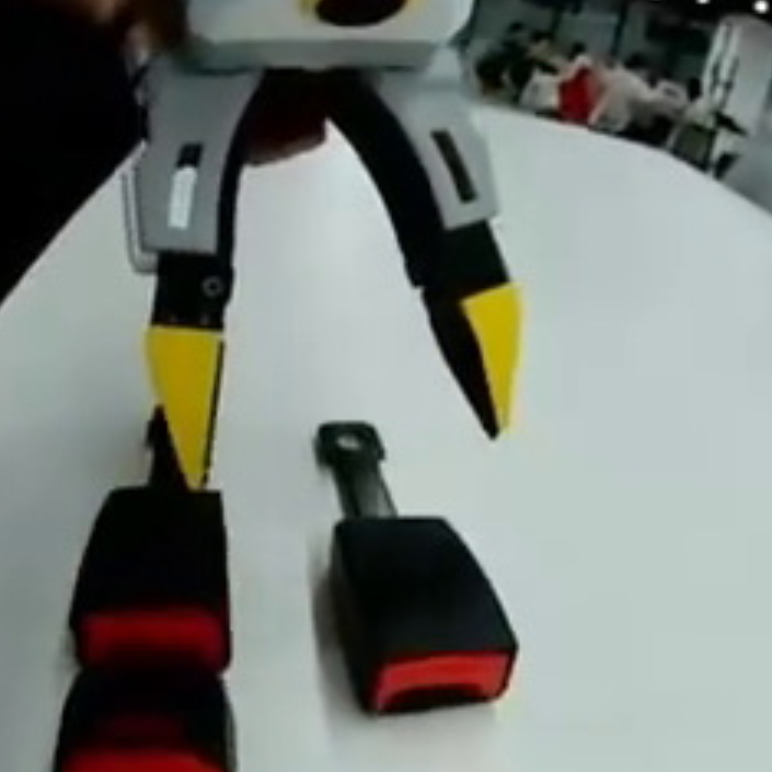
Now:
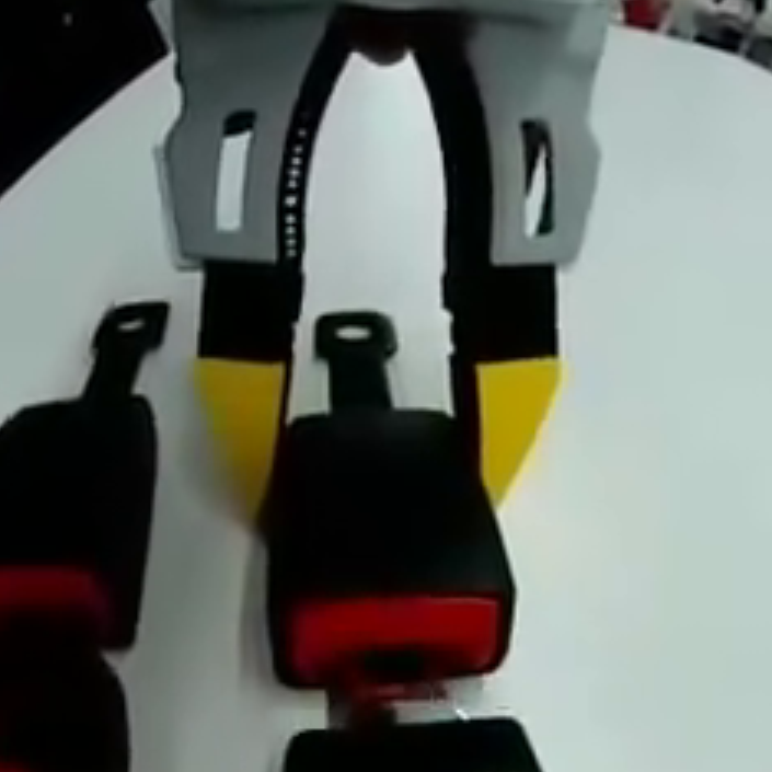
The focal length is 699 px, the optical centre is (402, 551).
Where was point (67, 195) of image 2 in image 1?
[82, 283]
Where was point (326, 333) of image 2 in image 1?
[328, 441]
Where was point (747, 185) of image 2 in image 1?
[667, 301]
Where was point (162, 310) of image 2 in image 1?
hidden
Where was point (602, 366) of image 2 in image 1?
[543, 471]
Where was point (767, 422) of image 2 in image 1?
[671, 515]
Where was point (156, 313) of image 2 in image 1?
hidden
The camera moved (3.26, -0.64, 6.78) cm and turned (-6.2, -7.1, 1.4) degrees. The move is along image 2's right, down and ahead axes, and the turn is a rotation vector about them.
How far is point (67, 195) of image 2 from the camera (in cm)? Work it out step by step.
Match in image 1: (82, 283)
Lens distortion: too large to triangulate
Estimated depth ≈ 34.9 cm
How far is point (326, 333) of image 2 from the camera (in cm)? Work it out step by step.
Match in image 1: (328, 441)
Lens distortion: too large to triangulate
Estimated depth ≈ 24.8 cm
